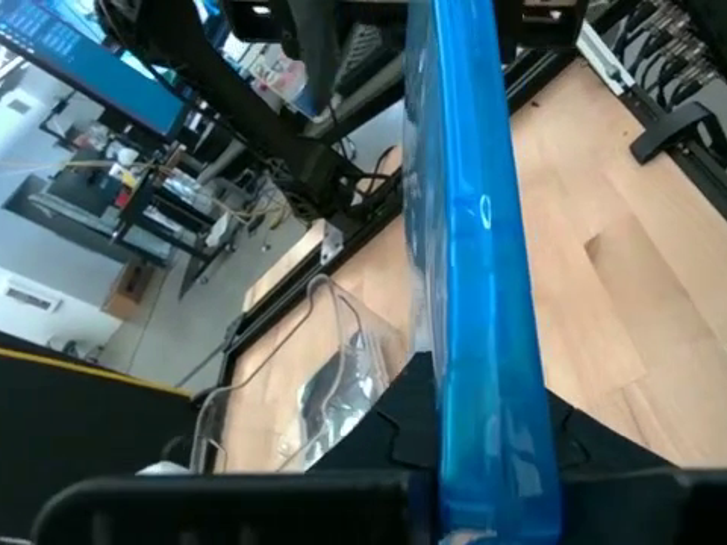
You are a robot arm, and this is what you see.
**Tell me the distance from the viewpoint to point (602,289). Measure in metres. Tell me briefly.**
The depth is 0.361 m.

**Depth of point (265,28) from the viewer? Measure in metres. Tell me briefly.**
Depth: 0.267 m.

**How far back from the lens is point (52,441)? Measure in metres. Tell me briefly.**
It's roughly 1.975 m from the lens.

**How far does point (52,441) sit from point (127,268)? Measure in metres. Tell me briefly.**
Close to 3.580 m.

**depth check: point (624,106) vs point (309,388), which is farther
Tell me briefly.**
point (309,388)

